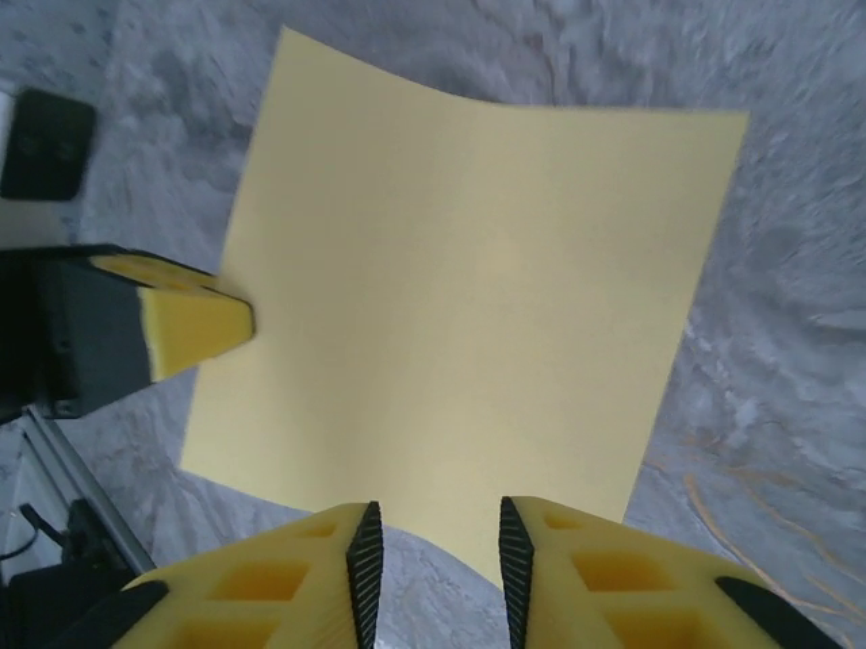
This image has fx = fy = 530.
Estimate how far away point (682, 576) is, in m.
0.06
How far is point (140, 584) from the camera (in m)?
0.07
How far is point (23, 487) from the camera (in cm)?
62.1
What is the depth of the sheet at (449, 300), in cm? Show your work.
True size: about 18.4 cm
Endpoints: (226, 238), (672, 363)
Size in pixels = sqrt((672 - 226)^2 + (363 - 238)^2) = 463 px
Distance = focal length * true size / size in pixels = 530 * 18.4 / 463 = 21.1 cm
